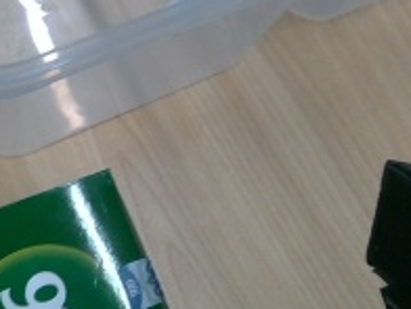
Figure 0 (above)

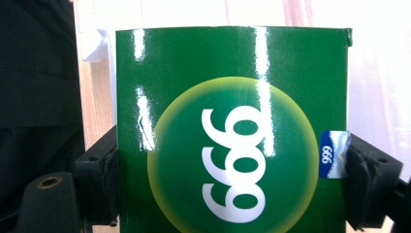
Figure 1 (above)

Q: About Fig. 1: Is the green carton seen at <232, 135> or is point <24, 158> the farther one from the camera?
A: Point <24, 158>.
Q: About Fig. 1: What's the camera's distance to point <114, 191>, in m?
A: Around 0.071 m.
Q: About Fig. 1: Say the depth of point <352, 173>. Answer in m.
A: Around 0.070 m.
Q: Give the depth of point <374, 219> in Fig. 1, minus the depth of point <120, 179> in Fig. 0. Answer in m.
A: -0.166 m.
